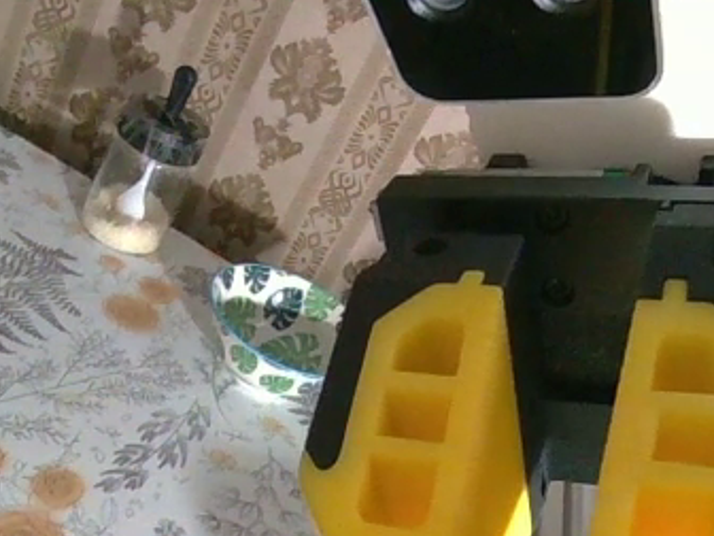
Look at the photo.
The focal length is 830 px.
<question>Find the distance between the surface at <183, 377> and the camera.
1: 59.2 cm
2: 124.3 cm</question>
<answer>1</answer>
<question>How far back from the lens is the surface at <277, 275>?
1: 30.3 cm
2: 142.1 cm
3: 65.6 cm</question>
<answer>3</answer>
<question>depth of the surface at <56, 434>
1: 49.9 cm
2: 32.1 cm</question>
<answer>1</answer>
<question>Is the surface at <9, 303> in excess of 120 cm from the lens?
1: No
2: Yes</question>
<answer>1</answer>
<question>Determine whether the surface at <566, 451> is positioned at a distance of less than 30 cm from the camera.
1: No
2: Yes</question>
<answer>2</answer>
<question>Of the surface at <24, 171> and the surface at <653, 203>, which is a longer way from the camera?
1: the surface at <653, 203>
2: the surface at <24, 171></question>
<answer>2</answer>
